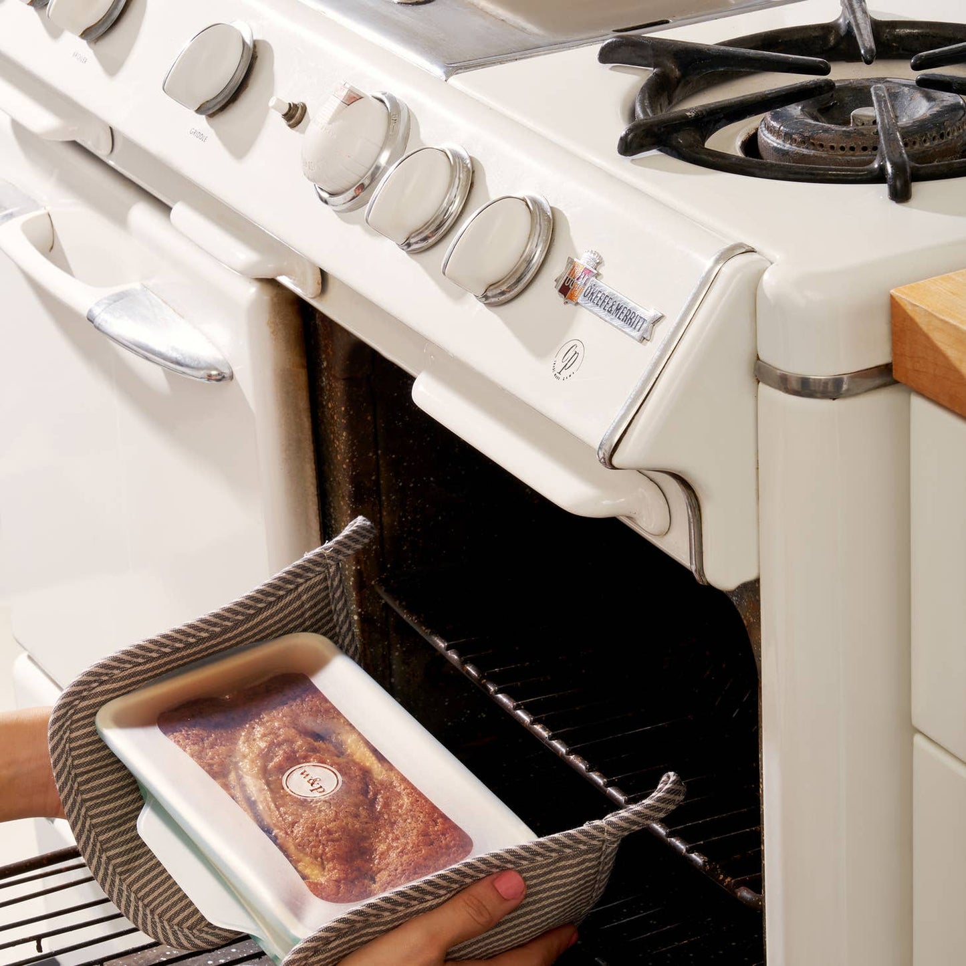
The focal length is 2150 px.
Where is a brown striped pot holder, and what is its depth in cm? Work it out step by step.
Position in the image: (271, 618)
Edge pixels: (54, 710), (605, 884)
Size in pixels = sqrt((605 - 54)^2 + (884 - 710)^2) = 578 px
Real size: about 37.1 cm
Distance = focal length * real size / size in pixels = 2150 * 37.1 / 578 = 138.0 cm
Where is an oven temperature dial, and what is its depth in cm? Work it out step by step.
Position in the image: (353, 145)
Edge pixels: (321, 200), (384, 91)
Size in pixels = sqrt((384 - 321)^2 + (200 - 91)^2) = 126 px
Real size: about 7.6 cm
Distance = focal length * real size / size in pixels = 2150 * 7.6 / 126 = 129.7 cm
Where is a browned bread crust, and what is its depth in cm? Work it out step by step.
Position in the image: (331, 824)
Edge pixels: (195, 699), (436, 870)
Size in pixels = sqrt((436 - 195)^2 + (870 - 699)^2) = 296 px
Real size: about 18.1 cm
Distance = focal length * real size / size in pixels = 2150 * 18.1 / 296 = 131.5 cm
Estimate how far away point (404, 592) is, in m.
1.600
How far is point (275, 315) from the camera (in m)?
1.520
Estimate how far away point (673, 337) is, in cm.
111.8
